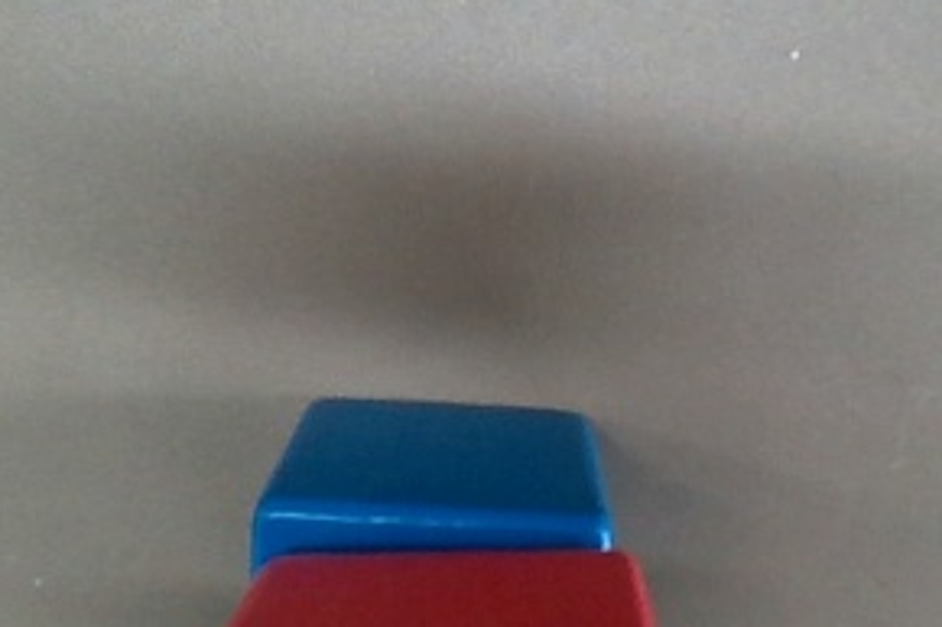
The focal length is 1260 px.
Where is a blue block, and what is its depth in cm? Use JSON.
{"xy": [375, 475], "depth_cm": 18.2}
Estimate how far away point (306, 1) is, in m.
0.198
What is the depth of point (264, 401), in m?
0.215
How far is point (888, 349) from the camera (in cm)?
21.6
